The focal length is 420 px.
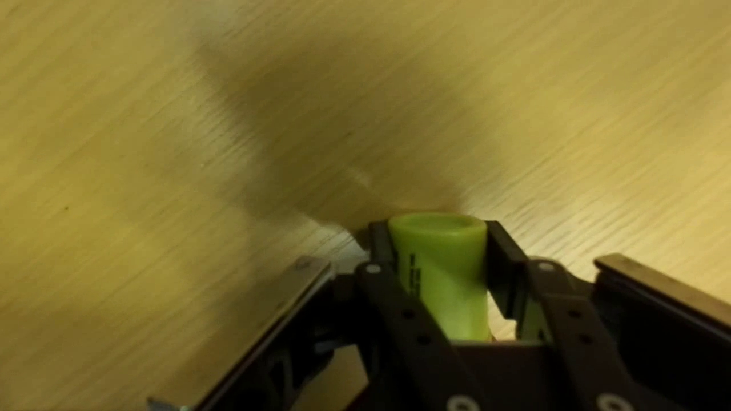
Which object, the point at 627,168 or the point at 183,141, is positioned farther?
the point at 627,168

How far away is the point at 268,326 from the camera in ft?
0.330

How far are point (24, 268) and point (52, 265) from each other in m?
0.010

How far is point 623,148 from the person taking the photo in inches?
7.39

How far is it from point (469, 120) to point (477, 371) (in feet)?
0.371

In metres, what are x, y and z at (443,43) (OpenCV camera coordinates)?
(0.030, -0.064, 0.163)

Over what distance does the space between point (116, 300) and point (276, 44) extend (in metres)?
0.125

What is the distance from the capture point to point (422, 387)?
0.073m

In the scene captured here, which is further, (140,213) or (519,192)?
(519,192)

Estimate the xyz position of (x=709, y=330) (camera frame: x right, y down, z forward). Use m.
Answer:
(0.080, 0.029, 0.098)

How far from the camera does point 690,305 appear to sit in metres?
0.106

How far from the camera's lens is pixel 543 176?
0.186 m

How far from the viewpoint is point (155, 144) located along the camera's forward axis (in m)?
0.159

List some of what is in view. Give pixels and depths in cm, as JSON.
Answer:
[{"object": "small yellow-green tub", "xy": [448, 280], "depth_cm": 14.7}]

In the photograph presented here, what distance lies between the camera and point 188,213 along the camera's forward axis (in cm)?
16.9

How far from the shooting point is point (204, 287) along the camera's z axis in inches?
7.10

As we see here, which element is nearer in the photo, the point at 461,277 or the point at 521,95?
the point at 461,277

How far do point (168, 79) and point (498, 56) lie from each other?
0.127m
